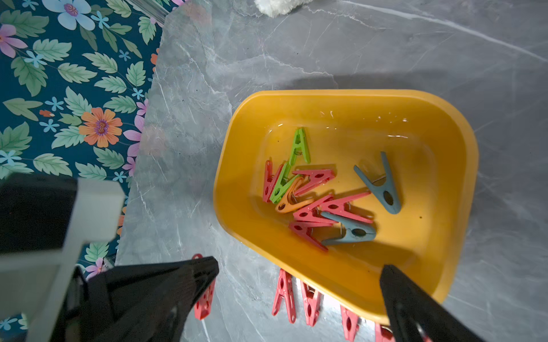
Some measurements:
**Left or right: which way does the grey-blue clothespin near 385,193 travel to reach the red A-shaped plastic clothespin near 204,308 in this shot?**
left

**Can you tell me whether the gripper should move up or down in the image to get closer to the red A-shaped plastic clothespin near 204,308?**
down

